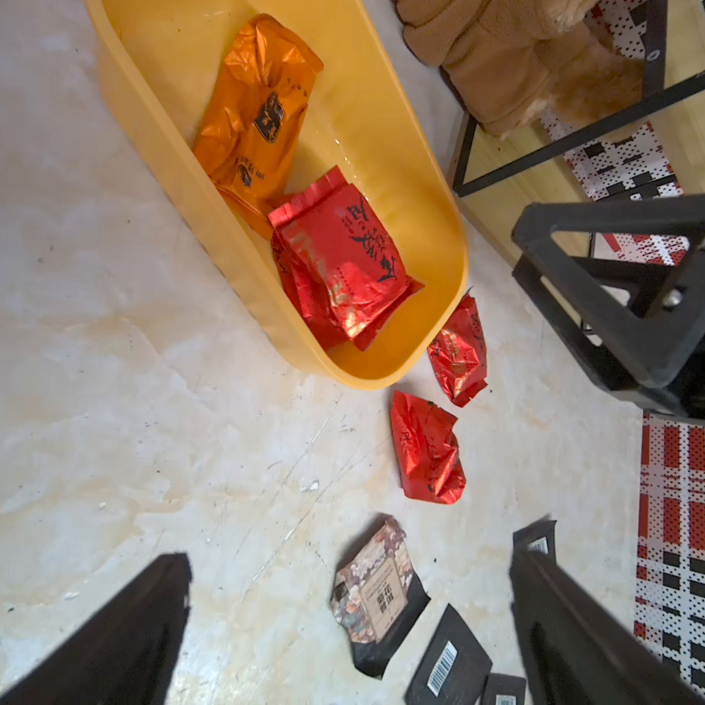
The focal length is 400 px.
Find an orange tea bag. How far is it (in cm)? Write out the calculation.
Location: (246, 140)
Endpoints: (207, 108), (297, 136)
Size in the image = sqrt((297 - 207)^2 + (136 - 108)^2) = 94 px
Physical size ≈ 5.6 cm
Depth = focal length * physical size / size in the image = 400 * 5.6 / 94 = 23.8 cm
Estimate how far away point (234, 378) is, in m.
0.246
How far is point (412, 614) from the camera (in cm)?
31.6
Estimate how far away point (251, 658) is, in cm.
23.9
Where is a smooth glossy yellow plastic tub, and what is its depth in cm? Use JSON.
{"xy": [164, 40], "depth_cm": 23.3}
